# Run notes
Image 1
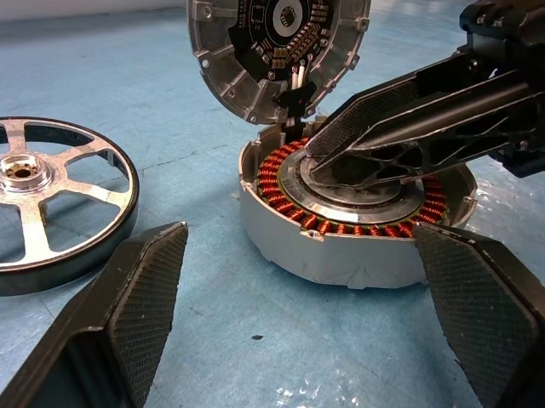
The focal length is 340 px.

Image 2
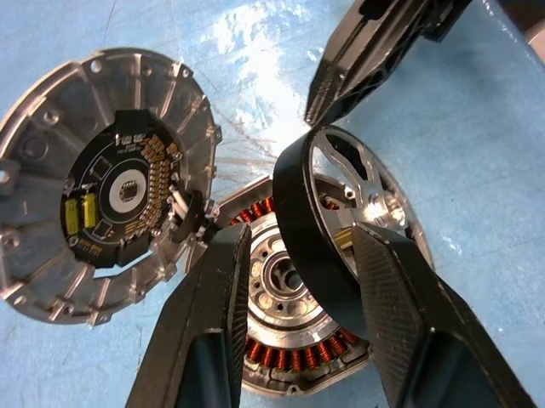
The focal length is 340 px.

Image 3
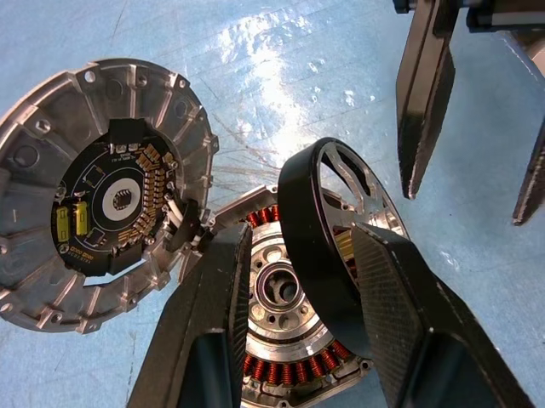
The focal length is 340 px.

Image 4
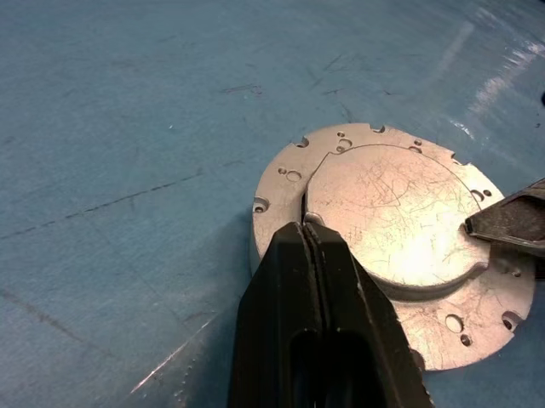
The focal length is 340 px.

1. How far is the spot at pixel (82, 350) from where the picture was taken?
~0.104 m.
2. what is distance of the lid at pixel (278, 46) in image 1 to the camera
~0.136 m.
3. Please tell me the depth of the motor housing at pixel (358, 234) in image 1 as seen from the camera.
~0.111 m.
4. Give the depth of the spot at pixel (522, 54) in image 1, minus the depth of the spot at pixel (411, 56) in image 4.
-0.212 m.
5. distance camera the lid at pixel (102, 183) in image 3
~0.104 m.
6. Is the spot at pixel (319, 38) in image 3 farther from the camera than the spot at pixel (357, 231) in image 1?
Yes.
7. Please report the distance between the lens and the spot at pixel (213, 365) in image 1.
~0.103 m.
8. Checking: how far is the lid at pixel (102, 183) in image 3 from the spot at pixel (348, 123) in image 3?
~0.147 m.
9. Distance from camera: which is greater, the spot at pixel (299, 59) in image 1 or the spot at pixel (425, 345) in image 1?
The spot at pixel (299, 59) in image 1.
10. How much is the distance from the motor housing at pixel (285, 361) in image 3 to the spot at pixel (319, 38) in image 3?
~0.207 m.
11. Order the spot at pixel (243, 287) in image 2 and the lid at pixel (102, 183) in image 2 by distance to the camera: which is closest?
The spot at pixel (243, 287) in image 2.
